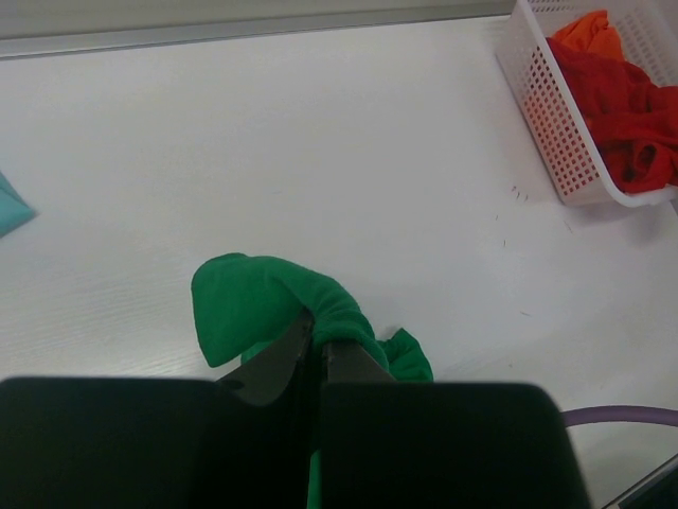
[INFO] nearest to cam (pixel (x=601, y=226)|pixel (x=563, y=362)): pixel (x=563, y=362)
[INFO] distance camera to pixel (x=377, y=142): 0.54 m
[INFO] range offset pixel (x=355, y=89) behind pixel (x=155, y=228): 0.12 m
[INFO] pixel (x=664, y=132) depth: 0.53 m
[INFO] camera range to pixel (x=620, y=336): 0.58 m
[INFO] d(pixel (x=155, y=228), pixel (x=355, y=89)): 0.31 m
